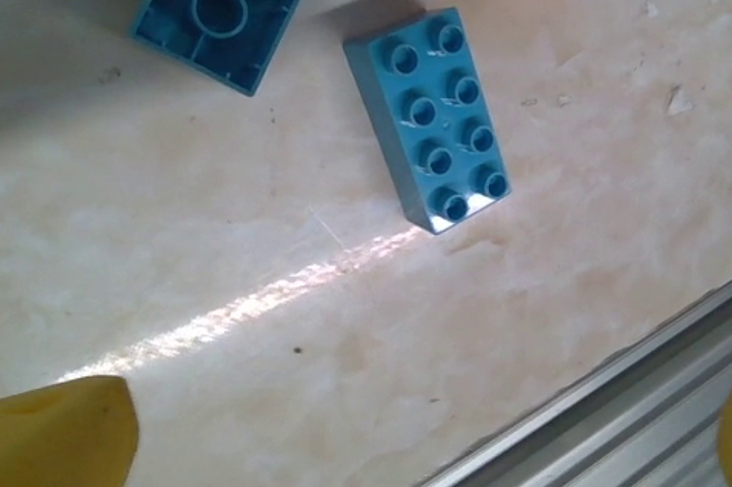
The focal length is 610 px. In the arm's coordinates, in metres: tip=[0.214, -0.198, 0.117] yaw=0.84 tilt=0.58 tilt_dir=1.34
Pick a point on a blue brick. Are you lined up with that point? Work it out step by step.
Blue brick: at (414, 71)
Where the gripper would land: (254, 245)
Offset right in the picture ≈ 0.040 m
Offset up in the picture ≈ 0.052 m
Picture right, in the arm's axes = (cos(yaw), sin(yaw)) = (cos(0.84), sin(0.84)) = (0.667, 0.745)
Picture up, in the arm's axes = (-sin(yaw), cos(yaw)) = (-0.745, 0.667)
Move = offset right * picture right + offset up * picture up = 0.040 * (0.667, 0.745) + 0.052 * (-0.745, 0.667) = (-0.012, 0.064) m
New position = tip + move = (0.214, -0.198) + (-0.012, 0.064) = (0.202, -0.134) m
Length of the move = sqrt((-0.012)^2 + 0.064^2) = 0.065 m
Lined up (within 0.02 m)? 0.065 >= 0.02, so no
